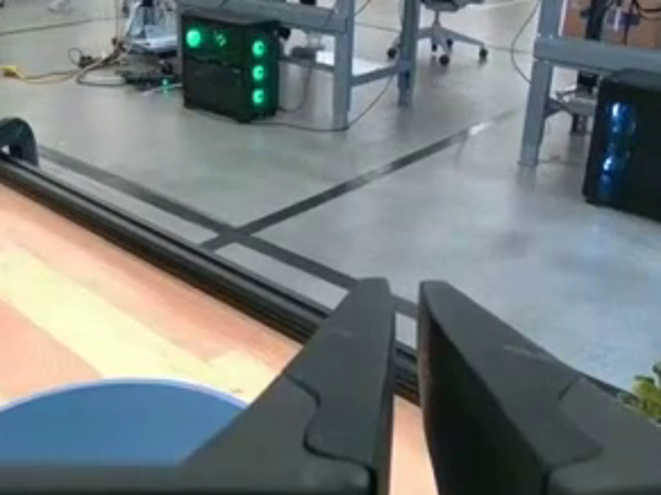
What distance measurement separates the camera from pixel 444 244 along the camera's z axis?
8.285ft

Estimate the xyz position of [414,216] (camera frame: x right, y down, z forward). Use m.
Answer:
(0.307, -0.116, 2.700)

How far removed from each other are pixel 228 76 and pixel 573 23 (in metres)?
1.599

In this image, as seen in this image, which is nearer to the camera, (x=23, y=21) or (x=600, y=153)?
(x=600, y=153)

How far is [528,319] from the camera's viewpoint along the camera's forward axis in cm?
213.1

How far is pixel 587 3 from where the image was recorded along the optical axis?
10.343ft

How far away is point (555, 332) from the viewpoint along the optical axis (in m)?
2.081

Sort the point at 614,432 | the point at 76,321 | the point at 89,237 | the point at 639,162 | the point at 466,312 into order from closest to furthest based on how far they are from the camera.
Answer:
1. the point at 614,432
2. the point at 466,312
3. the point at 76,321
4. the point at 89,237
5. the point at 639,162

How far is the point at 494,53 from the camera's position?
16.097ft

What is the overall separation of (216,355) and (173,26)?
382.5cm

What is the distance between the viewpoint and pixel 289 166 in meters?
3.062

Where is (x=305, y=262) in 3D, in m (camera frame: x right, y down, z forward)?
(-0.080, 0.044, 2.347)

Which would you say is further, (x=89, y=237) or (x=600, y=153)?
(x=600, y=153)

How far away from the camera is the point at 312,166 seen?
3075 mm

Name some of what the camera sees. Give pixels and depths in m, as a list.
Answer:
- blue bowl (87, 418): 0.302 m

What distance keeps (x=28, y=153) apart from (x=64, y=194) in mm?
155

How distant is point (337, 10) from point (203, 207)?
1.181 m

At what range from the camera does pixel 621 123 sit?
9.233 ft
